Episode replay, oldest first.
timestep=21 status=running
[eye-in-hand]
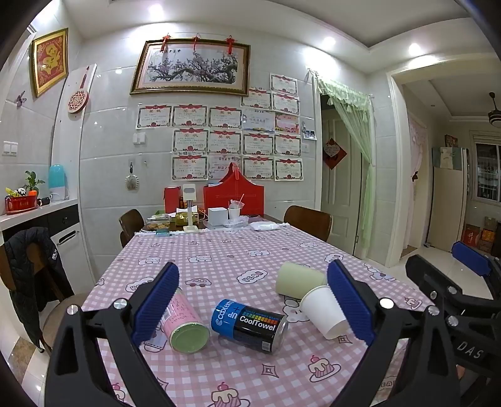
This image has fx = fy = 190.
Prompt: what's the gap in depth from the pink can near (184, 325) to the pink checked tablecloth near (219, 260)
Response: Roughly 39cm.

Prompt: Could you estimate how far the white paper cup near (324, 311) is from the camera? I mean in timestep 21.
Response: Roughly 28cm.

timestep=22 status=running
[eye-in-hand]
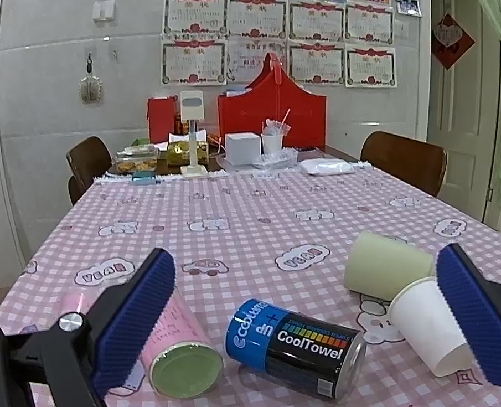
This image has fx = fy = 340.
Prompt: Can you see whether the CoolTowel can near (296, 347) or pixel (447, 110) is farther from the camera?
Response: Pixel (447, 110).

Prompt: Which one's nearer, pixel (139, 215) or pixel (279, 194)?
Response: Pixel (139, 215).

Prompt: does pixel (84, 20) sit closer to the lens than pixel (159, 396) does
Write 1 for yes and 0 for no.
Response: 0

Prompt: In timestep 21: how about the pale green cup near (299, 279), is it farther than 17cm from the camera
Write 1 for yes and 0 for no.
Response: 1

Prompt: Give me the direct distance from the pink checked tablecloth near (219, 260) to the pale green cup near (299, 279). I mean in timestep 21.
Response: Roughly 31cm.

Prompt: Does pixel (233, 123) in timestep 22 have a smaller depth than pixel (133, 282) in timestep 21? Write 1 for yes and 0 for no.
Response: 0

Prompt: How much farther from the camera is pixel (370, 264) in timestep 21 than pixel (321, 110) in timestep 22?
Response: 71cm.

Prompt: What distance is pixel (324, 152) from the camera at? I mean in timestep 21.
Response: Roughly 244cm.

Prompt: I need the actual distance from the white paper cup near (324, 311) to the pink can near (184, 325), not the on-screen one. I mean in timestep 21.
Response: Roughly 22cm.

